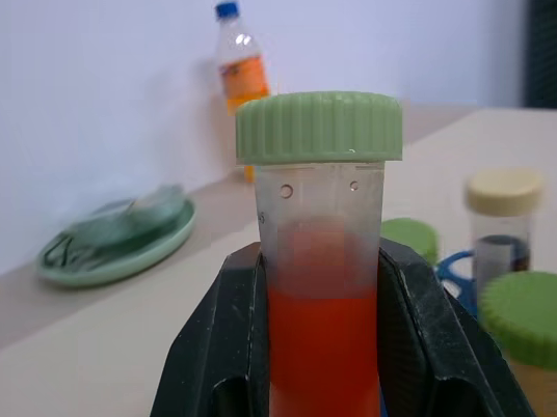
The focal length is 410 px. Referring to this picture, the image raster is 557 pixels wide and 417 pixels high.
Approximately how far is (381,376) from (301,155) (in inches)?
1.87

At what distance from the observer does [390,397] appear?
2.96 inches

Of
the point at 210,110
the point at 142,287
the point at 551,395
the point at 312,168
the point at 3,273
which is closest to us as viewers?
the point at 312,168

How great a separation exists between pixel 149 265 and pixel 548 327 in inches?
15.60

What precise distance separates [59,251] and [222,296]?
0.503 metres

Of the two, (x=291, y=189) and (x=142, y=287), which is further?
(x=142, y=287)

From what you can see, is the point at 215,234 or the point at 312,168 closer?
the point at 312,168

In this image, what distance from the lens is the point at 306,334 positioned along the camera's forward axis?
8.0 cm

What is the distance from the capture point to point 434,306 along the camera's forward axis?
67mm

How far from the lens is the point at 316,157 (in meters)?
0.071

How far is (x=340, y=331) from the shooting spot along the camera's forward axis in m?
0.079

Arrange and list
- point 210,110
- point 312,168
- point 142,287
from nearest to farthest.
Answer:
point 312,168 → point 142,287 → point 210,110

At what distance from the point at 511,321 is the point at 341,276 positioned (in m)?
0.073

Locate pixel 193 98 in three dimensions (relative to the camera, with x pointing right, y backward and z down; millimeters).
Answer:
(-125, -610, -164)

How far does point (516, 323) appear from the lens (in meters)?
0.117

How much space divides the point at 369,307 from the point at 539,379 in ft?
0.250

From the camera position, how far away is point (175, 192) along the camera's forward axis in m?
0.520

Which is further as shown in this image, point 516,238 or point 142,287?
point 142,287

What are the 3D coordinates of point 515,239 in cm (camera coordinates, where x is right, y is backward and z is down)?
(11.6, -19.9, 1.5)

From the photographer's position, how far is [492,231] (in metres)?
0.199

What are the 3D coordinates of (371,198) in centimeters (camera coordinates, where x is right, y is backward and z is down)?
(1.8, -7.8, -0.2)

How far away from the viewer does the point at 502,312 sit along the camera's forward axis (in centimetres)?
12.2

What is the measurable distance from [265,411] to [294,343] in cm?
1.8
